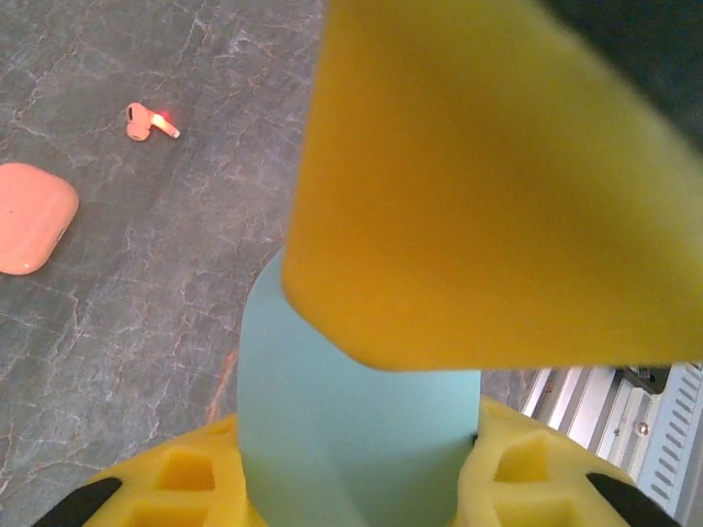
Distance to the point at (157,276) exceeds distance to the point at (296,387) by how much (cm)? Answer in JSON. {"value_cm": 19.4}
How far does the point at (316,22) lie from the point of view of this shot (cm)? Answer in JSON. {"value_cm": 34.6}
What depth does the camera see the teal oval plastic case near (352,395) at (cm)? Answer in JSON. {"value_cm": 6.7}
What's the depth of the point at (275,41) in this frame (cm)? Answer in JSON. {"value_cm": 32.9}
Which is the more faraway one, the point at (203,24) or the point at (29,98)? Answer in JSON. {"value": "point at (203,24)"}
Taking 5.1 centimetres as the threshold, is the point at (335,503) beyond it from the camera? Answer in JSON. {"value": true}
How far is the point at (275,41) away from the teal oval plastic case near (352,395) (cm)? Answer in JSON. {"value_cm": 32.9}
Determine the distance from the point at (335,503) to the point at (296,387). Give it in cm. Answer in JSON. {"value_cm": 2.0}
